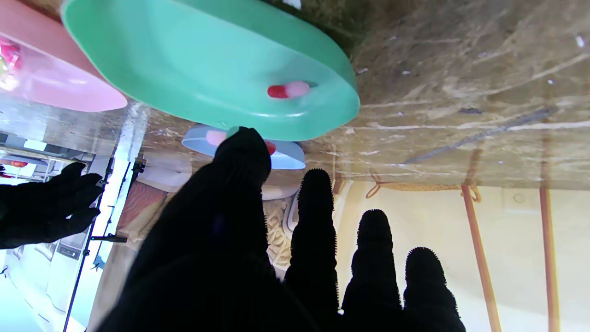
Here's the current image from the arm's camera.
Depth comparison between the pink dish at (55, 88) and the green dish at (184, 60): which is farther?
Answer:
The pink dish
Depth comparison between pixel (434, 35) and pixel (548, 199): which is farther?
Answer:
Pixel (548, 199)
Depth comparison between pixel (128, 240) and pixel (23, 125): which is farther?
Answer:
Pixel (128, 240)
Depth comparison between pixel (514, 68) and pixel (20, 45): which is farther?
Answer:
Pixel (20, 45)
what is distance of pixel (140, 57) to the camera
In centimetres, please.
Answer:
Approximately 14.1 centimeters
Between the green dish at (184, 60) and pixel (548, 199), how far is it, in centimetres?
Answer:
Approximately 48.2 centimeters
